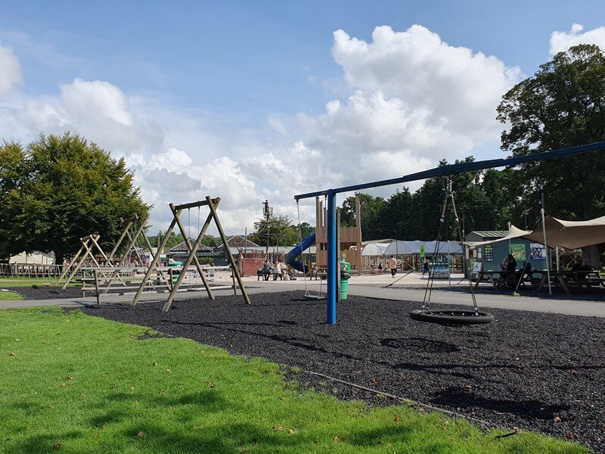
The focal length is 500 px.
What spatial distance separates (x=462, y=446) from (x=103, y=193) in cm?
3761

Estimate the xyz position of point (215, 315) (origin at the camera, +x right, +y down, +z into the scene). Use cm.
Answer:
(-206, 209, 1167)

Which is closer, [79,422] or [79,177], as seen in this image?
[79,422]

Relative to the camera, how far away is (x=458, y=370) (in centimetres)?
599

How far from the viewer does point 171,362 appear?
653cm

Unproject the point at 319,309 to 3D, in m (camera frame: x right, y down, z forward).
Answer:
(0.43, 2.10, 12.66)

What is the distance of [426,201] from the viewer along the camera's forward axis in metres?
77.0

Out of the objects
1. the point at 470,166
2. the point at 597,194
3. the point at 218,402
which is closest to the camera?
the point at 218,402

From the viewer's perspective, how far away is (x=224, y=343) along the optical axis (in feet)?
26.3

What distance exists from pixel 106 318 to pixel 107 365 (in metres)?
5.66

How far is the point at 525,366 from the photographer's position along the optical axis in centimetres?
615

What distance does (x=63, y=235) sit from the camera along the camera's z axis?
35281 millimetres

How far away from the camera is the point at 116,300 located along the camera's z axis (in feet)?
54.3

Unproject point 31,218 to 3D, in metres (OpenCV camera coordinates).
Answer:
(-18.26, -0.59, 33.38)

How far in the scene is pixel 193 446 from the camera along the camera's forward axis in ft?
12.2

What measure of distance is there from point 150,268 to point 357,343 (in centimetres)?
772

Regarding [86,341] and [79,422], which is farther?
[86,341]

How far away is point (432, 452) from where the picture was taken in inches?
141

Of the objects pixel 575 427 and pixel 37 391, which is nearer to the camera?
pixel 575 427

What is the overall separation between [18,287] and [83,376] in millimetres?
19737

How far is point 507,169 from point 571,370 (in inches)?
1865

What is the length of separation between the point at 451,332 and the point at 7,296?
1598 cm

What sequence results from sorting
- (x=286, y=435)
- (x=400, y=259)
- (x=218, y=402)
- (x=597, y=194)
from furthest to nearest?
1. (x=400, y=259)
2. (x=597, y=194)
3. (x=218, y=402)
4. (x=286, y=435)
